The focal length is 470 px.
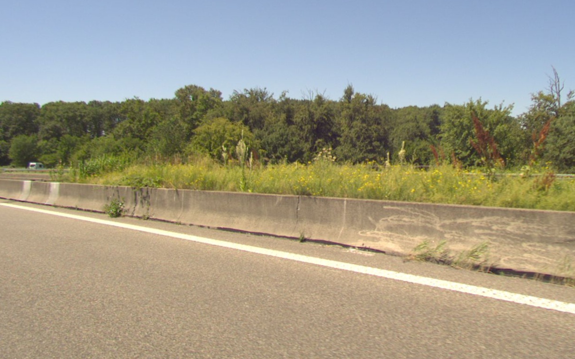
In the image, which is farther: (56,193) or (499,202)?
(56,193)

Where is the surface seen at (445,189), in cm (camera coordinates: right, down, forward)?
(255, 16, 737)

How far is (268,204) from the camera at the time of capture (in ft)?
30.9

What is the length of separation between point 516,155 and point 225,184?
28.3m

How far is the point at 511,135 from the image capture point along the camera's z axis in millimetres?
31564

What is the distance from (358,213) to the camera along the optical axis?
7764 mm

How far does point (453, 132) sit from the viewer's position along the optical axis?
31.8 metres

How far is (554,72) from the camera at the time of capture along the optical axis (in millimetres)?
48050

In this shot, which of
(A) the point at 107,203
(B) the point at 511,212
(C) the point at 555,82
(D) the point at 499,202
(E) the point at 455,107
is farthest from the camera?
(C) the point at 555,82

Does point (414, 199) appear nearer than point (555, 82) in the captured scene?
Yes

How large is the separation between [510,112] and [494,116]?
115cm

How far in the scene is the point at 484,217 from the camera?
6.22m

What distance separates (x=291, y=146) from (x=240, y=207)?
192 ft

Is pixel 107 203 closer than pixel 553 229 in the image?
No

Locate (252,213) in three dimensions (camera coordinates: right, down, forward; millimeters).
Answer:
(-687, 680, 9771)

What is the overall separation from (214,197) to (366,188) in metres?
4.02

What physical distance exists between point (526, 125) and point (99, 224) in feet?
160

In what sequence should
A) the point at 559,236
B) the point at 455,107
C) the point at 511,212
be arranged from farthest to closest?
the point at 455,107 → the point at 511,212 → the point at 559,236

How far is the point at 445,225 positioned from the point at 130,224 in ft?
26.6

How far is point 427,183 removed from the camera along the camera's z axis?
7411mm

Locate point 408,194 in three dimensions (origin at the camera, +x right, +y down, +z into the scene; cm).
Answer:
(199, 25, 751)

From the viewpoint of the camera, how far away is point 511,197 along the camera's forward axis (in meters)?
6.24

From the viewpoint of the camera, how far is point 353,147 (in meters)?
78.5
